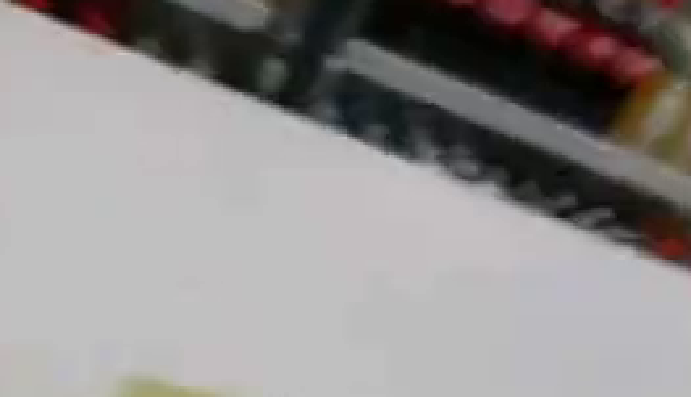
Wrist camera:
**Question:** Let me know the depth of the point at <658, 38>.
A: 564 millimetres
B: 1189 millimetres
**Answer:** B

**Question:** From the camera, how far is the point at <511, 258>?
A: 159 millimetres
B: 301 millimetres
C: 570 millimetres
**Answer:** C

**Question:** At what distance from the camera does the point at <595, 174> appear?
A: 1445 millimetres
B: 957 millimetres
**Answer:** A

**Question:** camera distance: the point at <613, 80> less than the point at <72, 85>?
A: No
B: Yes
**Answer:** A

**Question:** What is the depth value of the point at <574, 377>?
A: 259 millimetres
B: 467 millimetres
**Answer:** B

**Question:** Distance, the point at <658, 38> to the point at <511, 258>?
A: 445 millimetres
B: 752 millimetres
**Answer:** B

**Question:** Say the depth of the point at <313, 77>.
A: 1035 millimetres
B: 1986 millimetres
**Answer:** A

